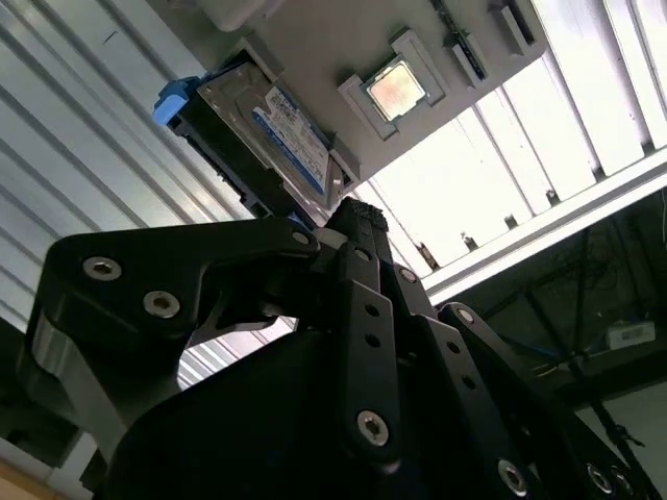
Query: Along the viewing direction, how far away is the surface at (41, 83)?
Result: 32 cm
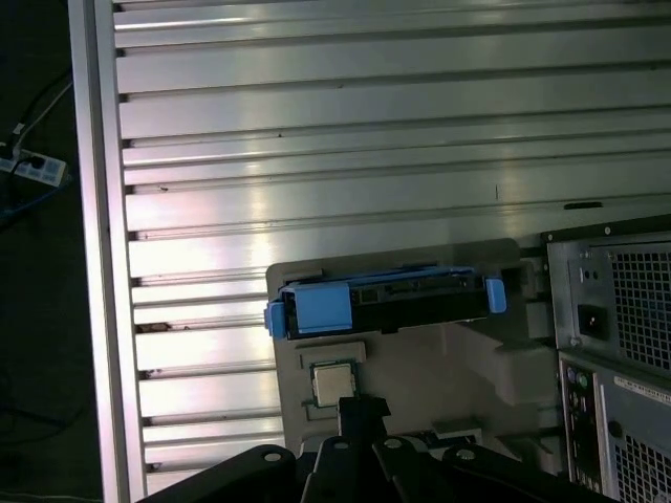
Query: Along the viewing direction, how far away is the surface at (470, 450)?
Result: 11 cm
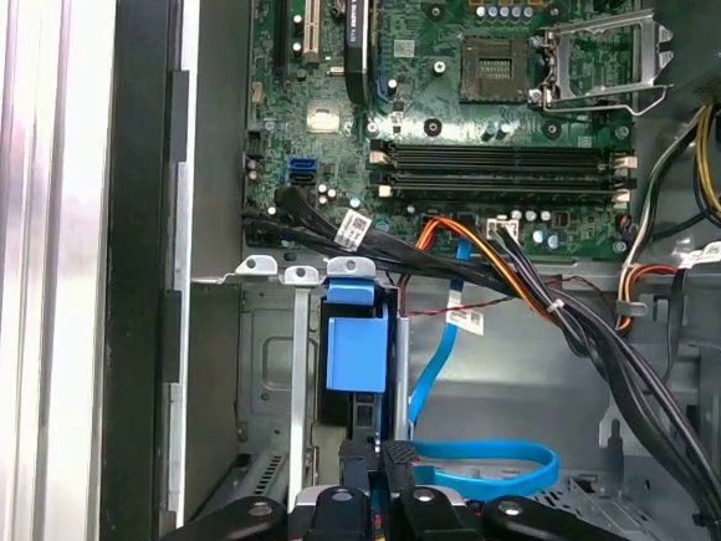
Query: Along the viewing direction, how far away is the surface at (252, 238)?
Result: 31 cm
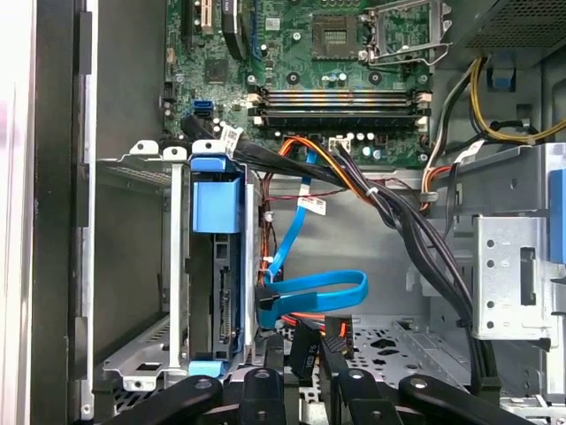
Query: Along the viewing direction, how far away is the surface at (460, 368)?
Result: 23 cm
